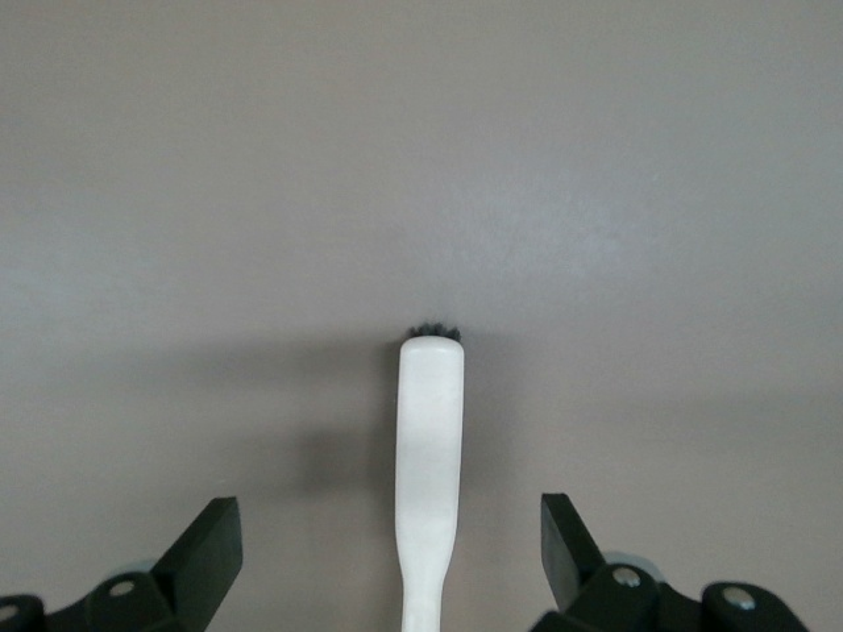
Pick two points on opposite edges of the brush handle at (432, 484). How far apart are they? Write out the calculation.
Real size ≈ 3.7 cm
Edge pixels: (396, 483), (458, 485)
Size in pixels = √((458 - 396)² + (485 - 483)²) = 62 px
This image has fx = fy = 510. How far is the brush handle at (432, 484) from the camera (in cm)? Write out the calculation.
Depth = focal length · real size / size in pixels = 510 · 3.7 / 62 = 30.4 cm
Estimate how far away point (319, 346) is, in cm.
35.0
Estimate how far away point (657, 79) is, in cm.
33.3
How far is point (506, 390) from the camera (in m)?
0.347
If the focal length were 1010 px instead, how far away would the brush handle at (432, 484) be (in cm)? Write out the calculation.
Depth = focal length · real size / size in pixels = 1010 · 3.7 / 62 = 60.3 cm
